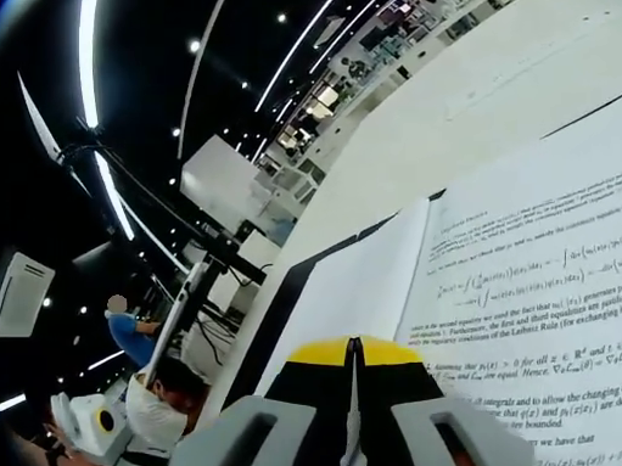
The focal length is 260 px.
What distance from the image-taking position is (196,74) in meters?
2.680

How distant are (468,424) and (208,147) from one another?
205.07 inches

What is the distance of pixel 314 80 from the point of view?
199.34 inches

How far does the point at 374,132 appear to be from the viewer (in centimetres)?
60.7

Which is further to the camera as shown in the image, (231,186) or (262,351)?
(231,186)

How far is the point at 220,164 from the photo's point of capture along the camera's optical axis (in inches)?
175.67

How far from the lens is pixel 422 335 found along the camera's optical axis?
11.3cm

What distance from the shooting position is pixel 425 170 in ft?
0.782

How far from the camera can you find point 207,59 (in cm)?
293.1

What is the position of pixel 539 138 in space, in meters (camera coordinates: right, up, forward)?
(0.152, 0.065, 0.113)

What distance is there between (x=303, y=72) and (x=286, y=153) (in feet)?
6.414

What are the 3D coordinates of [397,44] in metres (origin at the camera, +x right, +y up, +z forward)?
(1.601, 3.858, 3.981)

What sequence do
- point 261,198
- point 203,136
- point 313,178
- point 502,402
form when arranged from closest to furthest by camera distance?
point 502,402, point 313,178, point 261,198, point 203,136

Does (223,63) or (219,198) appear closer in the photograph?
(223,63)

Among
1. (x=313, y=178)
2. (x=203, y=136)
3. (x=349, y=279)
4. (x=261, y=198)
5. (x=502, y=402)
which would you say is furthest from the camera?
(x=203, y=136)

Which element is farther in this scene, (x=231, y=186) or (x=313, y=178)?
(x=231, y=186)

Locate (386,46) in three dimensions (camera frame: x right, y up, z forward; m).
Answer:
(1.400, 3.848, 4.112)

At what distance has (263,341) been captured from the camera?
1.097 feet

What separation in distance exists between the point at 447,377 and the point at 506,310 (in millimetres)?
38

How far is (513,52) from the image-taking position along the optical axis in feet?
0.669

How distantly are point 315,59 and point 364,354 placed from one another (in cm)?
619.8

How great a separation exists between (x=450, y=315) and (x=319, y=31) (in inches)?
249.23

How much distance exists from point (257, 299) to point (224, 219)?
14.680ft
